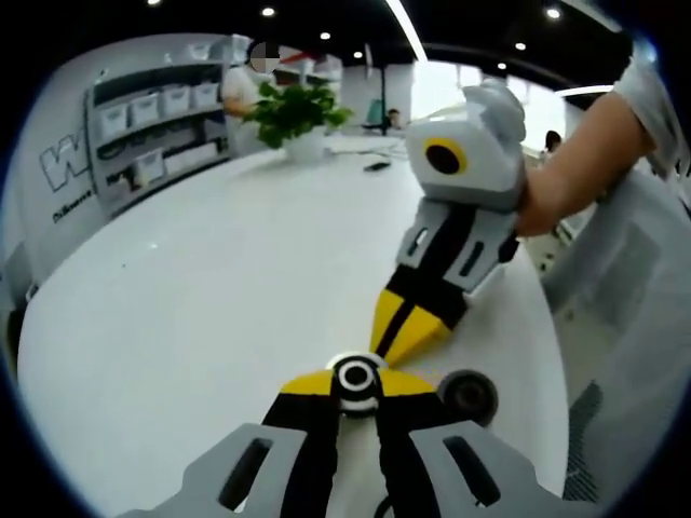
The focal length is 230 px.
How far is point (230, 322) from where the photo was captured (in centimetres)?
17.5

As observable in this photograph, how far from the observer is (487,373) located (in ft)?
0.426

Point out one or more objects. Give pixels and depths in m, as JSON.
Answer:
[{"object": "metal wheel", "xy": [356, 376], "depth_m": 0.125}]

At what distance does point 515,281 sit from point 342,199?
0.306 metres

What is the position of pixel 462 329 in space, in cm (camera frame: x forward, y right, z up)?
(16.5, 8.9, -5.2)

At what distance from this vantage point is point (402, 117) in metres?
3.727

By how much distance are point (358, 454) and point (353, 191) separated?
417 mm

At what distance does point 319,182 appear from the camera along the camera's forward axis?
495 millimetres

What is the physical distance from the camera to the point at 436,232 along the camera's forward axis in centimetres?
15.3

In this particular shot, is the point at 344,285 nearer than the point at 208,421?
No

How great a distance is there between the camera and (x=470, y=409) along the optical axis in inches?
3.77

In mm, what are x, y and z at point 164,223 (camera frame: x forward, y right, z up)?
(378, -413, 91)

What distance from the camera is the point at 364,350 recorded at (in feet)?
0.510

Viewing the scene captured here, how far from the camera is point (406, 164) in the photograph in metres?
0.661

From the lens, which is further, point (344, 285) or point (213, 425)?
point (344, 285)

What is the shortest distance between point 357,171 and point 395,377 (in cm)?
56.7

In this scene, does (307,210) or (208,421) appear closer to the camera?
(208,421)

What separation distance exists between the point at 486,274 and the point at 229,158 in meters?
2.628
